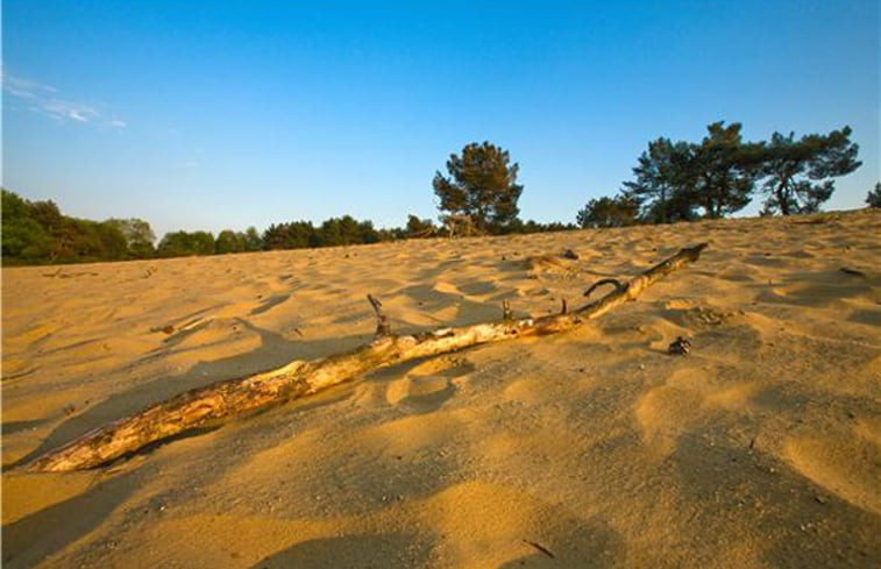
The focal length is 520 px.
Depth estimate for the weathered driftwood, please. Use feet.
=> about 4.3 feet
